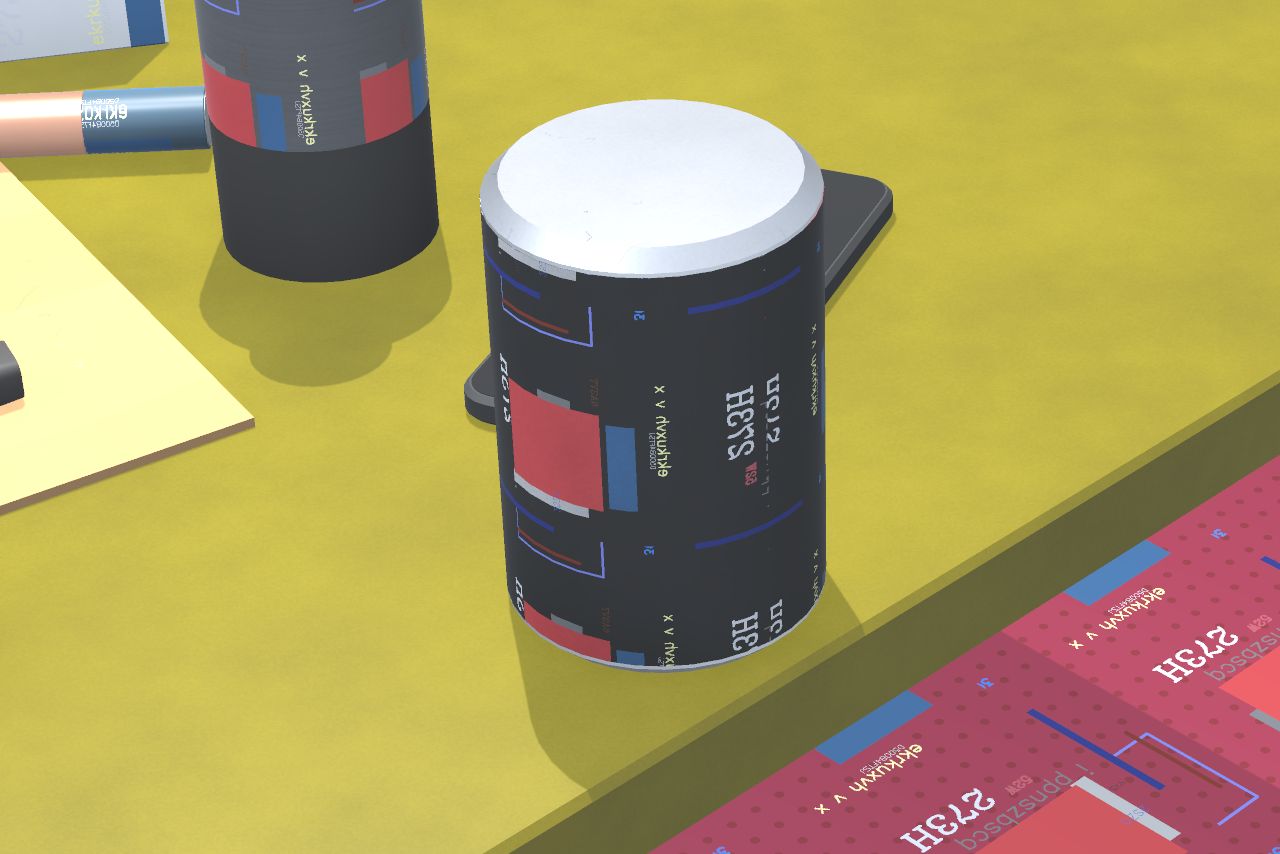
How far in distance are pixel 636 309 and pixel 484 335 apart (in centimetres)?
18.5

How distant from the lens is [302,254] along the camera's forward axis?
2.870 feet

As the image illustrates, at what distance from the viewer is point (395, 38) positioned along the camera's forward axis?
2.797 ft

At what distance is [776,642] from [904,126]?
0.823 feet

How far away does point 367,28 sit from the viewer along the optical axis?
33.23 inches

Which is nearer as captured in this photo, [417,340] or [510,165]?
[510,165]

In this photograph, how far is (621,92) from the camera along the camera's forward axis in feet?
3.172

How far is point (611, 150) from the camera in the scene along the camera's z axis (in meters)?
0.704

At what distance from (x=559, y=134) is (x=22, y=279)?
22.8 centimetres

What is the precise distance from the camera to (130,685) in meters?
0.732

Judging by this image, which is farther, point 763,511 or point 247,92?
point 247,92

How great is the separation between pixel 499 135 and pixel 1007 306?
173 millimetres

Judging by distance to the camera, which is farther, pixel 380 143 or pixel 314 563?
pixel 380 143

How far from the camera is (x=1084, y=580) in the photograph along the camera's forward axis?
6.120 ft

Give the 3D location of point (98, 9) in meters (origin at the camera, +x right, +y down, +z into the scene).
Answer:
(-0.166, -0.128, 0.994)

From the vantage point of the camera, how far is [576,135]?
71.1 cm

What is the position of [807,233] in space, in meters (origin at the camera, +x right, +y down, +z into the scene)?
(0.035, -0.041, 0.685)
